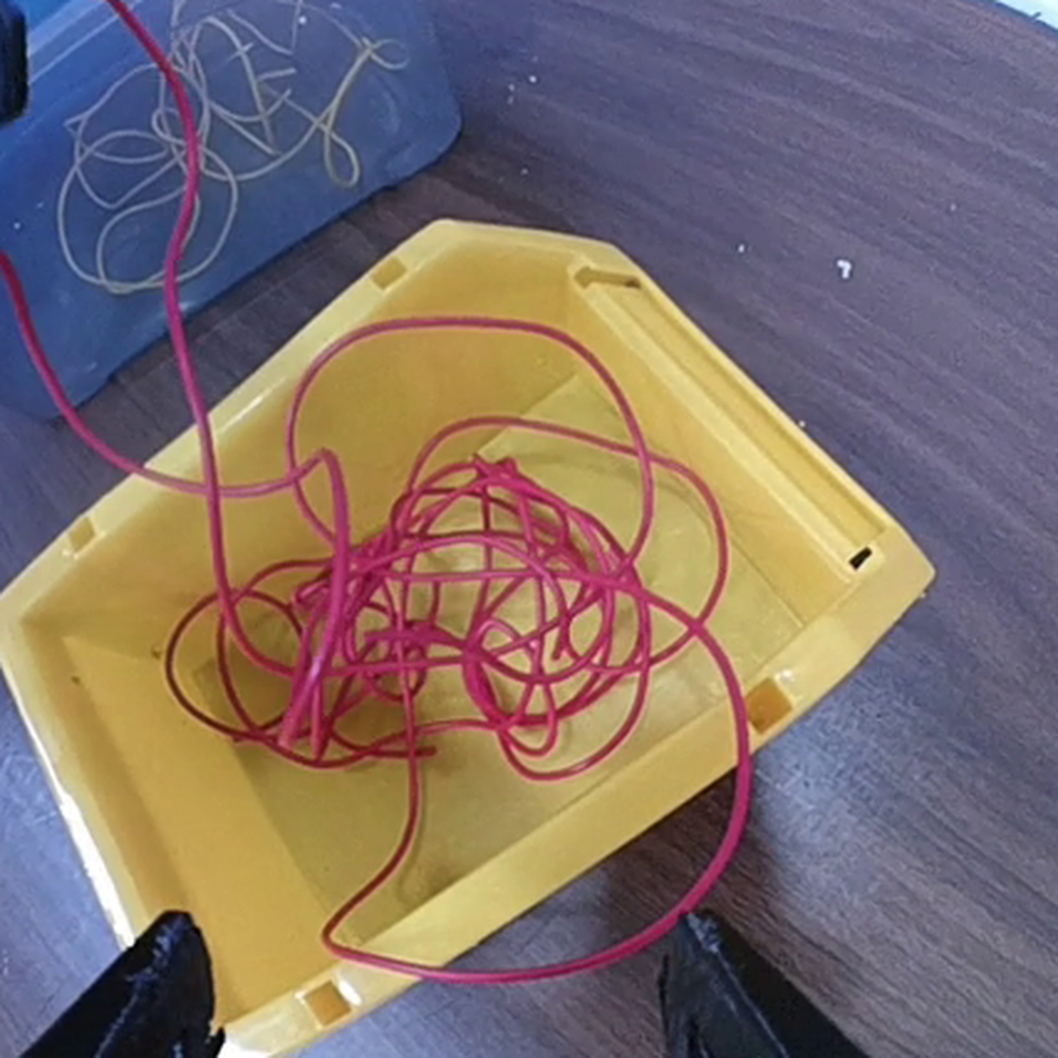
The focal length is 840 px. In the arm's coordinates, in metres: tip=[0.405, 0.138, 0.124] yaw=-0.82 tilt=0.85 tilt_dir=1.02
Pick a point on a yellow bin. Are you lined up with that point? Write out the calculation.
Yellow bin: pixel (189, 821)
Where the gripper would land if lowered straight down: (502, 932)
Error right in the picture ≈ -0.078 m
Error up in the picture ≈ 0.019 m
Picture right, in the arm's axes = (cos(yaw), sin(yaw)) = (cos(-0.82), sin(-0.82)) = (0.682, -0.731)
Picture up, in the arm's axes = (-sin(yaw), cos(yaw)) = (0.731, 0.682)
Move = error right × picture right + error up × picture up = -0.078 × (0.682, -0.731) + 0.019 × (0.731, 0.682) = (-0.039, 0.070) m
Goal = tip + move = (0.405, 0.138) + (-0.039, 0.070) = (0.366, 0.208) m
Distance to move = √((-0.039)² + 0.070²) = 0.080 m
Lined up (within 0.02 m)? 0.080 ≥ 0.02, so no
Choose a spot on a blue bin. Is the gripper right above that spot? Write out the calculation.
Blue bin: pixel (293, 23)
Where the gripper would land if lowered straight down: (502, 932)
Error right in the picture ≈ -0.041 m
Error up in the picture ≈ 0.214 m
Picture right, in the arm's axes = (cos(yaw), sin(yaw)) = (cos(-0.82), sin(-0.82)) = (0.682, -0.731)
Picture up, in the arm's axes = (-sin(yaw), cos(yaw)) = (0.731, 0.682)
Move = error right × picture right + error up × picture up = -0.041 × (0.682, -0.731) + 0.214 × (0.731, 0.682) = (0.128, 0.176) m
Goal = tip + move = (0.405, 0.138) + (0.128, 0.176) = (0.533, 0.314) m
Distance to move = √(0.128² + 0.176²) = 0.218 m
Lined up (within 0.02 m)? 0.218 ≥ 0.02, so no
